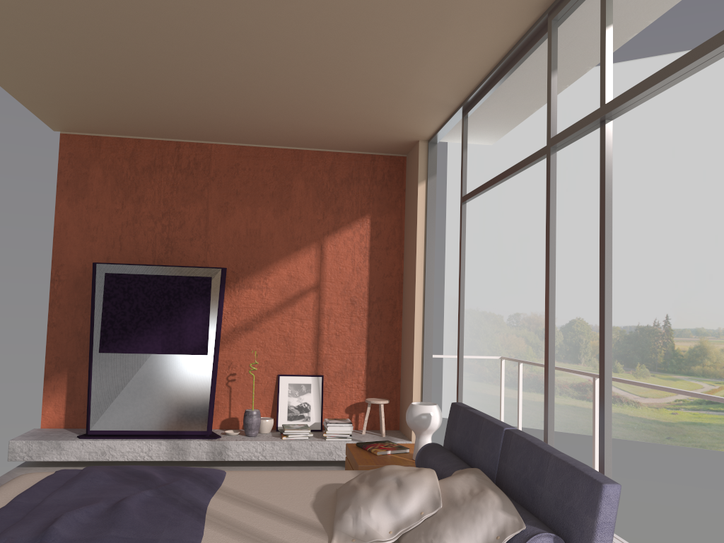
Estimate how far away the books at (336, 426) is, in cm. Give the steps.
Edge pixels: (325, 429), (352, 426)
True size: about 25.6 cm
Size in pixels = sqrt((352 - 325)^2 + (429 - 426)^2) = 27 px
Focal length: about 630 px
Distance from the camera = focal length * true size / size in pixels = 630 * 25.6 / 27 = 597.3 cm
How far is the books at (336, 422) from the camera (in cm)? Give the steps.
Edge pixels: (324, 422), (352, 422)
True size: about 27.0 cm
Size in pixels = 352 - 324 = 28 px
Distance from the camera = focal length * true size / size in pixels = 630 * 27.0 / 28 = 607.5 cm
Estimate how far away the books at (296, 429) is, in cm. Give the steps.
Edge pixels: (282, 428), (310, 429)
True size: about 26.4 cm
Size in pixels = sqrt((310 - 282)^2 + (429 - 428)^2) = 28 px
Distance from the camera = focal length * true size / size in pixels = 630 * 26.4 / 28 = 594.0 cm
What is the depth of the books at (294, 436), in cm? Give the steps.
Edge pixels: (281, 436), (312, 436)
True size: about 29.8 cm
Size in pixels = 312 - 281 = 31 px
Distance from the camera = focal length * true size / size in pixels = 630 * 29.8 / 31 = 605.6 cm
